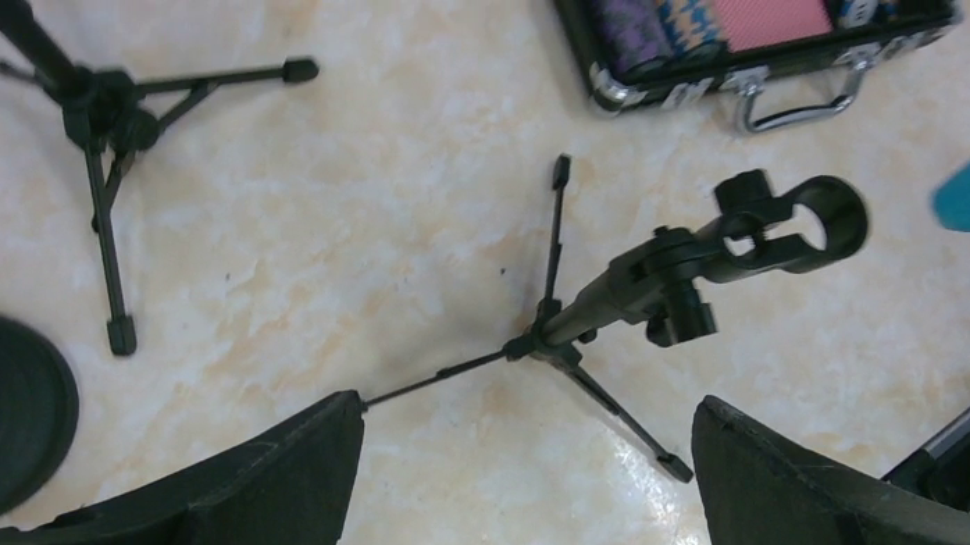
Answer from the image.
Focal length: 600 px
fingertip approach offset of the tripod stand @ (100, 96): 17.8 centimetres
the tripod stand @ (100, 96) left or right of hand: left
